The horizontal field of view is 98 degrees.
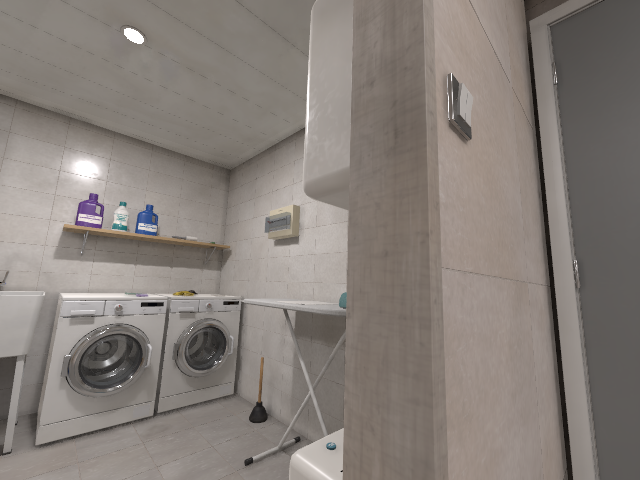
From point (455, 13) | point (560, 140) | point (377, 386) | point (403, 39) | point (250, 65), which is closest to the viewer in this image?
point (377, 386)

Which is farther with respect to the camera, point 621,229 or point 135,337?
point 135,337

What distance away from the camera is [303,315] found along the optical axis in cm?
200.1

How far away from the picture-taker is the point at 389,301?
0.381m

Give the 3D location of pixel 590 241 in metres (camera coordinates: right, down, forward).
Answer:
(0.878, 0.005, 0.909)

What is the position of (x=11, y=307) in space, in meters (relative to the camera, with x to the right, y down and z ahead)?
(-1.737, 0.380, 1.575)

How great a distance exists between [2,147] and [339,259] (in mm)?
2545

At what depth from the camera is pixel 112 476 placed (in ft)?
4.587

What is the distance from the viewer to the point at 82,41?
5.089ft

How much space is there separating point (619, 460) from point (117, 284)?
10.062ft

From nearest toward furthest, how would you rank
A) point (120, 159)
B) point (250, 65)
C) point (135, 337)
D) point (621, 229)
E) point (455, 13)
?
point (455, 13)
point (621, 229)
point (250, 65)
point (135, 337)
point (120, 159)

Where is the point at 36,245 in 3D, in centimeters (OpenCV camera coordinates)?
(-211.5, 4.1, 208.8)

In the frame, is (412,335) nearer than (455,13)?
Yes

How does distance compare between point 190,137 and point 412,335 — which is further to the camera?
point 190,137

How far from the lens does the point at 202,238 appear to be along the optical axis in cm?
294.8

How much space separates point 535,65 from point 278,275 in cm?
193.6

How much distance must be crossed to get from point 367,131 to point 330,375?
1647mm

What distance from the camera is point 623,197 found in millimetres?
869

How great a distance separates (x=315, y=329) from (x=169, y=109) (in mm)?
1972

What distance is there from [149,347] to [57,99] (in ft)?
6.385

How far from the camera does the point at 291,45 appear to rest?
1.525m

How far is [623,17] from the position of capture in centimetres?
92.6

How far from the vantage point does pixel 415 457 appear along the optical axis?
1.075ft
